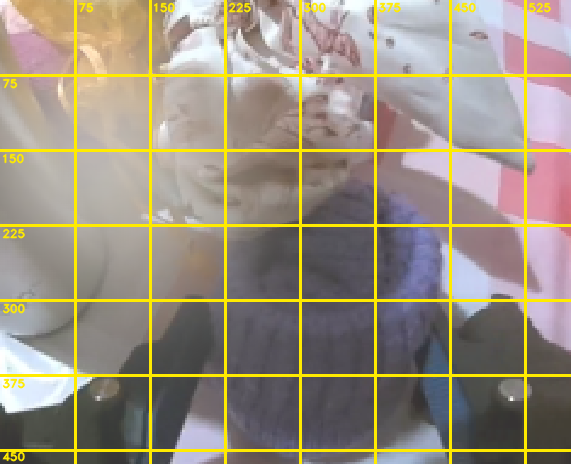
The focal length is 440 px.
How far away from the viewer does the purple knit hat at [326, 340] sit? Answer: about 9.0 cm
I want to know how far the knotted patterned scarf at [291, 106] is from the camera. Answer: about 8.9 cm
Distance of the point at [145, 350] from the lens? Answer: about 9.2 cm
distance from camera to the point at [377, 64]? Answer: about 9.4 cm
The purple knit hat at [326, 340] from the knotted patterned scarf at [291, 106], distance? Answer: about 5.0 cm
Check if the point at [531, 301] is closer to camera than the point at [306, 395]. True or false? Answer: false
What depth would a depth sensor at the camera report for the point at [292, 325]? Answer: about 9.1 cm
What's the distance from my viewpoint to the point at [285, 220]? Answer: about 9.4 cm
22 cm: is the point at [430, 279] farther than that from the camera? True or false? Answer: false
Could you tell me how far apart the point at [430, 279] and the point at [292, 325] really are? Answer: about 3.3 cm
